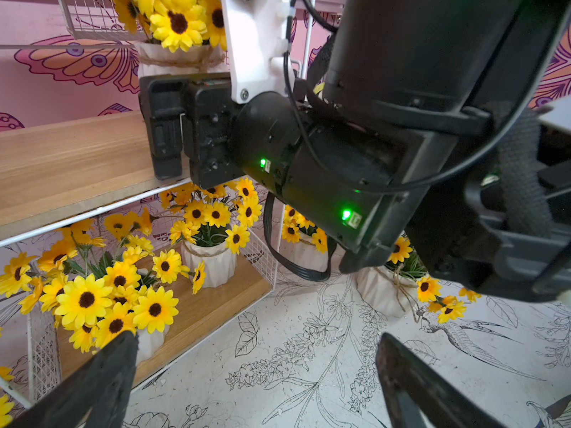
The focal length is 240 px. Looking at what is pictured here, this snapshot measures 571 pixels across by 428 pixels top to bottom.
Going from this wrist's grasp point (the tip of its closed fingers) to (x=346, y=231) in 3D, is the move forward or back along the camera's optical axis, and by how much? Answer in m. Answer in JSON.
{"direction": "forward", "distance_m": 0.022}

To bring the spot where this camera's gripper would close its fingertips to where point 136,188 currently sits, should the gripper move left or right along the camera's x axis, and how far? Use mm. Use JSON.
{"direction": "left", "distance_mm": 104}

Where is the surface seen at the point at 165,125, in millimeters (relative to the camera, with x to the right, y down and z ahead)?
(-75, -52, 141)

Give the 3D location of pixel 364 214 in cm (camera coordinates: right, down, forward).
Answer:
(3.4, 0.0, 11.1)

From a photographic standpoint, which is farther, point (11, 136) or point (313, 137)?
point (11, 136)

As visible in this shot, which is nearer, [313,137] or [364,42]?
[364,42]

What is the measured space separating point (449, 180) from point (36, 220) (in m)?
0.234

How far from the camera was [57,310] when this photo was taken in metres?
0.172

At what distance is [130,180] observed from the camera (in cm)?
17.3

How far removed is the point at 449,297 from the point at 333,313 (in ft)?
0.509

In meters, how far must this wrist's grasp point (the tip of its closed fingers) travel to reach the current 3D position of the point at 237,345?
0.279

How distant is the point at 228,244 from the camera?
287 mm

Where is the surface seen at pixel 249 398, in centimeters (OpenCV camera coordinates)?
(-4.5, 21.1, 29.3)

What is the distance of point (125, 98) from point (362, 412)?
2.095 ft

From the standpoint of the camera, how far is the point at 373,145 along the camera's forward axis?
113 millimetres

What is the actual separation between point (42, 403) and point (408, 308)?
1.406ft

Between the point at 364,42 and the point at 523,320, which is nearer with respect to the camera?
the point at 364,42

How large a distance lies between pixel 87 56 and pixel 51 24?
5.9cm

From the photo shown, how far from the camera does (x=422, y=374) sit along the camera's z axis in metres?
0.080

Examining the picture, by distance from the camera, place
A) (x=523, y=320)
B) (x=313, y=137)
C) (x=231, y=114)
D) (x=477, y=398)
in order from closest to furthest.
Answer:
(x=313, y=137) < (x=231, y=114) < (x=477, y=398) < (x=523, y=320)

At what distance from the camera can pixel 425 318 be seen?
0.420 metres

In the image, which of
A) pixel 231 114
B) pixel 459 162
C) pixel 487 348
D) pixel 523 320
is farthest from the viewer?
pixel 523 320

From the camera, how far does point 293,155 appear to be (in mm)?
131

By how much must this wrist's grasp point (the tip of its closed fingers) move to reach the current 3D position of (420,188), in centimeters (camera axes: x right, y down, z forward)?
(6.5, -5.9, 0.8)

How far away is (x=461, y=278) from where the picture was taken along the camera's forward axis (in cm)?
11.8

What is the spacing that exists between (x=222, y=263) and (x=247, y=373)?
0.469 ft

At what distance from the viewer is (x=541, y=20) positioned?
0.078 metres
